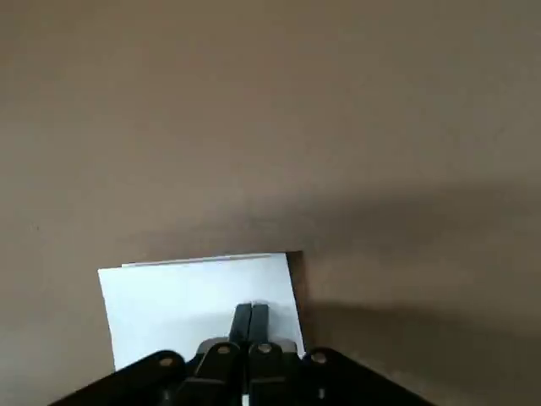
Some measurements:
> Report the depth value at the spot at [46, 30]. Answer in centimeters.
Roughly 28 centimeters.
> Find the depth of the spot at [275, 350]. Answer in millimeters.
Roughly 106 millimeters.
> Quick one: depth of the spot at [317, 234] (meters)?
Roughly 0.15 meters.
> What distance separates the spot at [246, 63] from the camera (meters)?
Roughly 0.17 meters.
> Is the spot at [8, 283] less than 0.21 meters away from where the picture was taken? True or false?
False.
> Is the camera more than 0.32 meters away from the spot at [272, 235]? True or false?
False.
